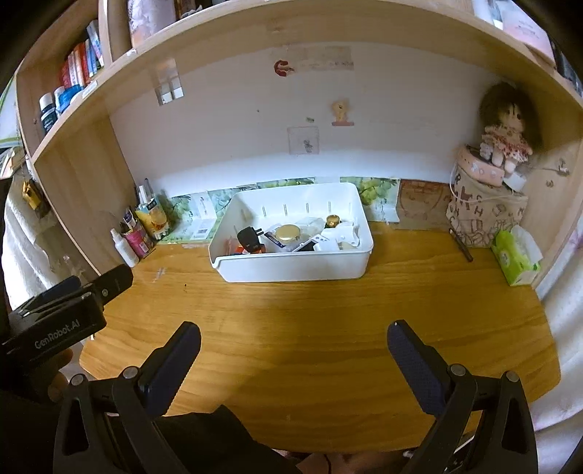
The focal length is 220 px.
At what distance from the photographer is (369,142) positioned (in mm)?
456

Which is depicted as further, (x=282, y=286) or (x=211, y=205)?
(x=211, y=205)

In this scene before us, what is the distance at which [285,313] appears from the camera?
408 millimetres

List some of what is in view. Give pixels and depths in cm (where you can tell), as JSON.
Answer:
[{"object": "green tissue pack", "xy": [515, 255]}, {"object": "black plug adapter", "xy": [248, 237], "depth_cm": 44.9}, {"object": "gold-lidded jar", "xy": [287, 232], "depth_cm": 48.7}, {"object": "white plastic bin", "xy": [291, 271], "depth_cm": 42.7}, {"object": "small gold knob", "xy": [332, 218], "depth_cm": 51.3}, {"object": "doll", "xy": [508, 141]}]

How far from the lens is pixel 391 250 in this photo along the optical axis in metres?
0.48

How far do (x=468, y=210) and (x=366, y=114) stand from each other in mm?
329

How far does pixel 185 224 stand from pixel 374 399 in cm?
70.6

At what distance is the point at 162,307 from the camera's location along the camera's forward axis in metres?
0.45

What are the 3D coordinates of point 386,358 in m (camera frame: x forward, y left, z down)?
(0.319, -0.148, 0.164)

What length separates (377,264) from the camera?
46.0 centimetres

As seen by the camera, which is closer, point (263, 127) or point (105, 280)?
point (105, 280)

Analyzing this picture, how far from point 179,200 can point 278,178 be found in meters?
0.33

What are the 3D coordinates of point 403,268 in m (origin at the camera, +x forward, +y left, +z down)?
(0.443, -0.231, 0.023)

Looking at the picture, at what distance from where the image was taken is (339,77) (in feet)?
1.17

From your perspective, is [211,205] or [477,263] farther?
[211,205]

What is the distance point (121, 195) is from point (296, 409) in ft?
2.38

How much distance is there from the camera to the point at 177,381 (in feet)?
0.25

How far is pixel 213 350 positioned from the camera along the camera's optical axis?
0.37 metres
